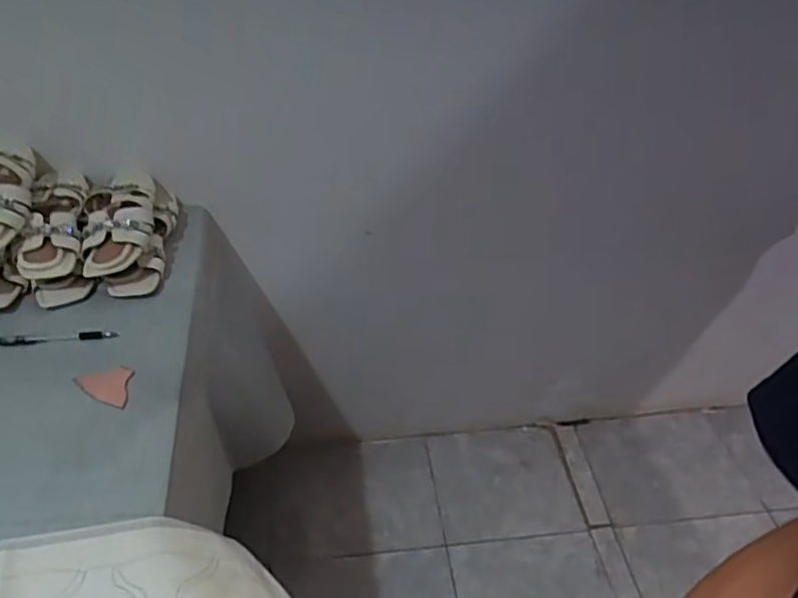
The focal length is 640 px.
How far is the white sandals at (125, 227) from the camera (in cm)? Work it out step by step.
Edge pixels: (130, 173), (130, 298)
Physical size ≈ 19.4 cm
Size in pixels = 298 - 173 = 125 px
Distance from the camera = focal length × physical size / size in pixels = 640 × 19.4 / 125 = 99.3 cm
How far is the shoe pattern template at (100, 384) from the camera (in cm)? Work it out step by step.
Edge pixels: (74, 379), (130, 379)
Physical size ≈ 7.3 cm
Size in pixels = 130 - 74 = 56 px
Distance from the camera = focal length × physical size / size in pixels = 640 × 7.3 / 56 = 83.4 cm
